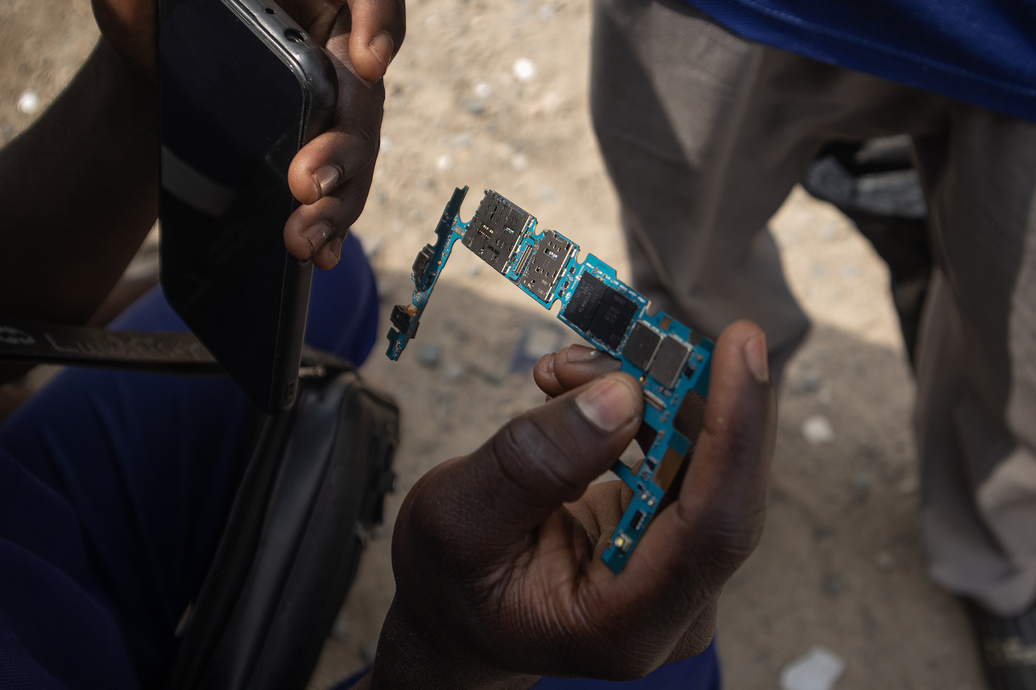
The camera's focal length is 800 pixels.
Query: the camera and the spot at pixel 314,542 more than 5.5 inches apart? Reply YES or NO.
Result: YES.
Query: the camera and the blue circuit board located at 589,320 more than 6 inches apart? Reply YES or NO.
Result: YES.
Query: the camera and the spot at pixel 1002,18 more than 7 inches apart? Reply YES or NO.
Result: YES.
